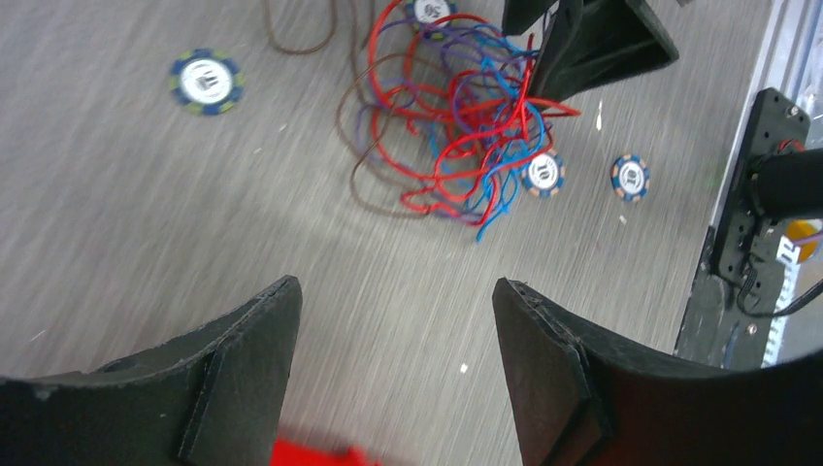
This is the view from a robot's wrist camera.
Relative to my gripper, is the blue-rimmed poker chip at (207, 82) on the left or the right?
left

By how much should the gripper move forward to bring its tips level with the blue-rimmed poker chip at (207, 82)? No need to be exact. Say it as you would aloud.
six inches

